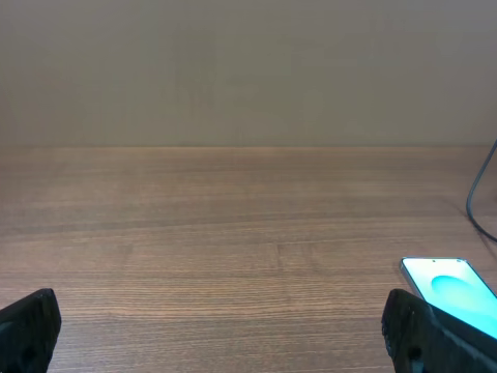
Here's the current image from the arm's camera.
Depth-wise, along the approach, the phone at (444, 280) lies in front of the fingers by 0.186 m.
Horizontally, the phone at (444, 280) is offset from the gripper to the right.
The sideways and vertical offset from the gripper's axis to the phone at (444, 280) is 0.218 m to the right and 0.156 m down.
